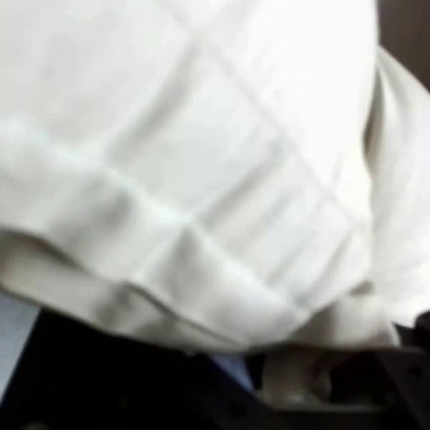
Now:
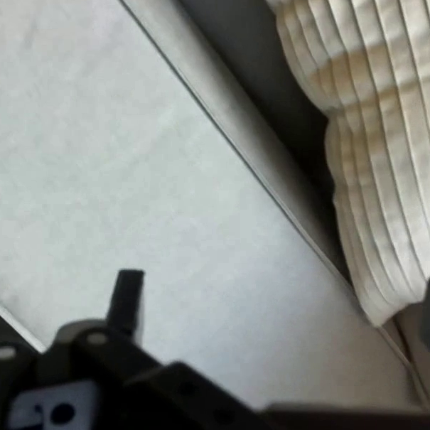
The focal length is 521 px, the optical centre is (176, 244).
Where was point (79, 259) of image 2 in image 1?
hidden
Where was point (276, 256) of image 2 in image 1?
hidden
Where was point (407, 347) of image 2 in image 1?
hidden
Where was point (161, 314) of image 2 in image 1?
hidden
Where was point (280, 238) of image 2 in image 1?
hidden
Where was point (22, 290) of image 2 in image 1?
out of view
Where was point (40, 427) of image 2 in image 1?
on the gripper
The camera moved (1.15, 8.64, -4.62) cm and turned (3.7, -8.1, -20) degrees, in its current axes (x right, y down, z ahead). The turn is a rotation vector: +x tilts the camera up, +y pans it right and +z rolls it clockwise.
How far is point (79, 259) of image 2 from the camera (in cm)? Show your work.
Same point in image 1: hidden, so can't triangulate
Estimated depth ~ 40.4 cm
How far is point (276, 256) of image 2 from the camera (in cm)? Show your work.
Same point in image 1: hidden, so can't triangulate
Estimated depth ~ 41.3 cm
